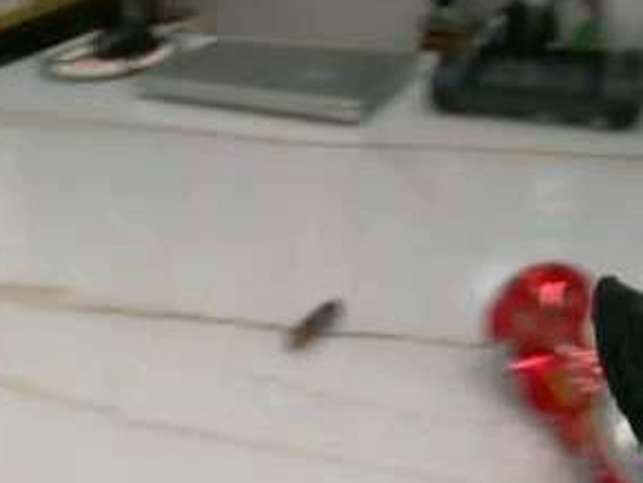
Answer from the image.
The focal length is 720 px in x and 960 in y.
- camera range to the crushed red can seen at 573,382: 370 millimeters
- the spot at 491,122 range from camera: 743 millimeters
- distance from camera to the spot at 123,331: 464 millimeters
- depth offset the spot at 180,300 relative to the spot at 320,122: -274 millimeters
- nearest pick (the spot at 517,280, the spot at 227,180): the spot at 517,280
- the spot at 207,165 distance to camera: 693 millimeters
